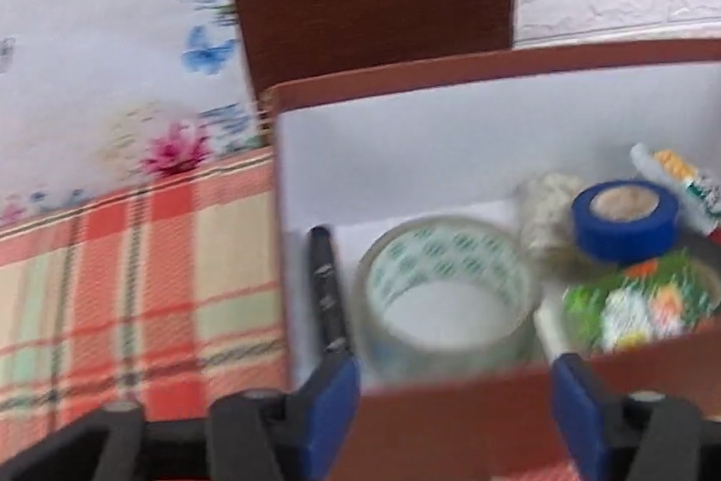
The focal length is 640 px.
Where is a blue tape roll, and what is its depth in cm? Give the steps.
Location: (626, 222)
Edge pixels: (573, 229), (680, 215)
Span in pixels = sqrt((680 - 573)**2 + (229 - 215)**2) = 108 px
Physical span ~ 5.4 cm
Depth = focal length * physical span / span in pixels = 640 * 5.4 / 108 = 32.0 cm
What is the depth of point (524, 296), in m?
0.299
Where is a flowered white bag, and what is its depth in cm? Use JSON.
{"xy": [0, 64], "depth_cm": 32.9}
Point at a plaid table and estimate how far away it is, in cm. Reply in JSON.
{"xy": [0, 303], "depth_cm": 32.5}
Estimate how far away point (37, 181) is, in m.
0.388
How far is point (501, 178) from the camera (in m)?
0.373
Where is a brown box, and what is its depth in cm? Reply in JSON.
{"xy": [717, 373], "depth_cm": 23.3}
